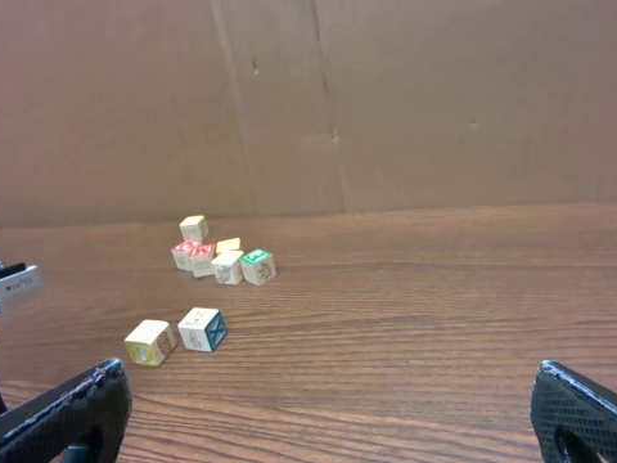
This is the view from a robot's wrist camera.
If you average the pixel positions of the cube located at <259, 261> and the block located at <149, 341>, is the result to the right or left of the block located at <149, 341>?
right

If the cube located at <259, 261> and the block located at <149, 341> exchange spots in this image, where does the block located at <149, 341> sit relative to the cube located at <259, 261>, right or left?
right

